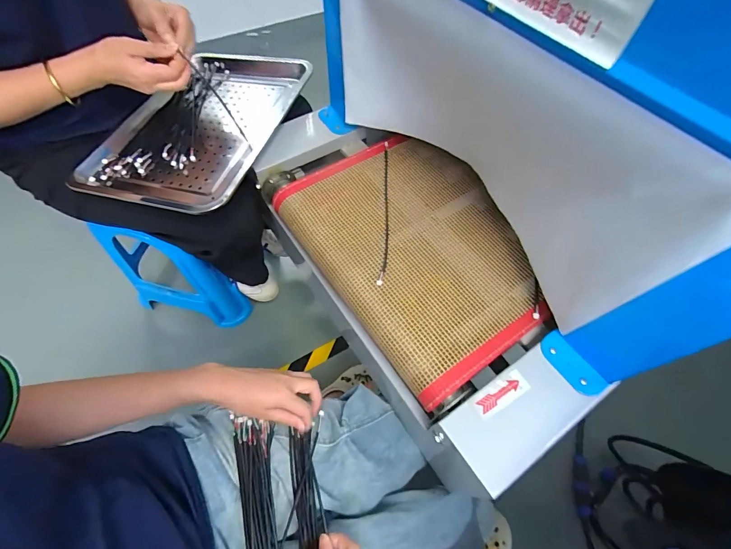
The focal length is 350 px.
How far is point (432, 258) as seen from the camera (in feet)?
1.72

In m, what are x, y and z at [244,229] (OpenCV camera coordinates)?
(-0.212, -0.080, 0.621)

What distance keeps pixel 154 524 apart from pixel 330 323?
0.76 meters

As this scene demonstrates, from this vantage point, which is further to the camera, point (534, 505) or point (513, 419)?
point (534, 505)

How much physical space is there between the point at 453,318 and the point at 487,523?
0.45 metres

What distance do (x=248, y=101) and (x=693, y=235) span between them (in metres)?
0.71

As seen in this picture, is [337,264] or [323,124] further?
[323,124]

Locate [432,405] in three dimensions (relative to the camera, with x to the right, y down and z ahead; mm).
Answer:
(78, 154, 415)

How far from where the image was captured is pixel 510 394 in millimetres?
400

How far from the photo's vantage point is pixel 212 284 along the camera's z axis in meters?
0.95

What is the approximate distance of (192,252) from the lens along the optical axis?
650 millimetres

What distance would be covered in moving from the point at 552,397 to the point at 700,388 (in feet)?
2.50

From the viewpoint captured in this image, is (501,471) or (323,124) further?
(323,124)

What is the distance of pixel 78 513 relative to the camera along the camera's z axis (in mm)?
294

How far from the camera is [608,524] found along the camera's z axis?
0.83m

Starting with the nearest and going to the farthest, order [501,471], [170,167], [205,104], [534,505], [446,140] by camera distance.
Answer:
[501,471] < [446,140] < [170,167] < [205,104] < [534,505]

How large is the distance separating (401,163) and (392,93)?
0.359ft

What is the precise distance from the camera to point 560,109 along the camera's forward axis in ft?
1.04

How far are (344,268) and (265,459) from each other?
27.4 cm

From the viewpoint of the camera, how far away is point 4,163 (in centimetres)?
60.6

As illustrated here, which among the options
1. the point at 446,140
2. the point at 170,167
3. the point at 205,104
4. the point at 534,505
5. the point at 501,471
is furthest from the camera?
the point at 534,505

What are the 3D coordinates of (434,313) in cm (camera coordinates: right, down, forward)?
(9.4, 5.3, 48.1)

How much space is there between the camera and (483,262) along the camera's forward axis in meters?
0.51
